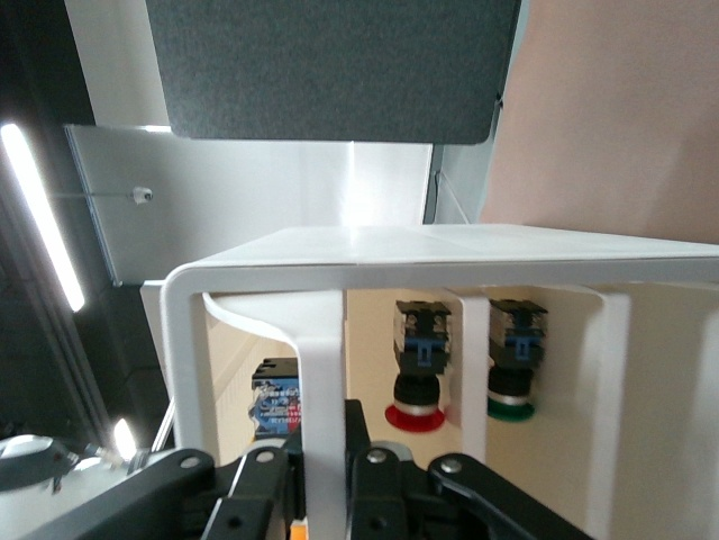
Query: Is the spot at [677, 446] in excess of 10 centimeters from the lens?
Result: yep
Query: So how far away from us is the red-capped @ [416, 414] in this picture?
Result: about 27.4 centimeters
Query: Is the spot at [601, 111] or the spot at [181, 387] the nearer one?
Result: the spot at [181, 387]
